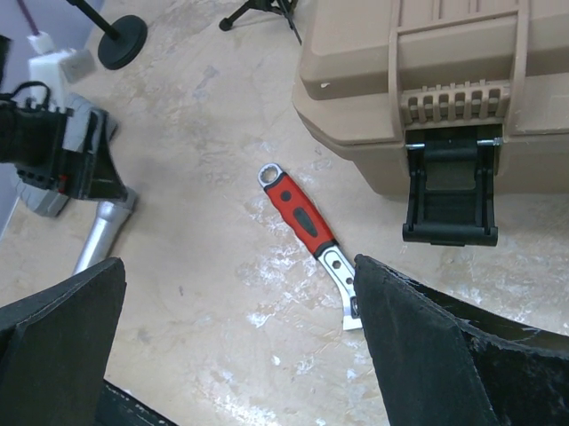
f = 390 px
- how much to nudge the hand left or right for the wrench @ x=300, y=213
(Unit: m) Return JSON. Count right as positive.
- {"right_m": 0.068}
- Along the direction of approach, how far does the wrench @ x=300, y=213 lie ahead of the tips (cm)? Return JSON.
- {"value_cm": 21.0}
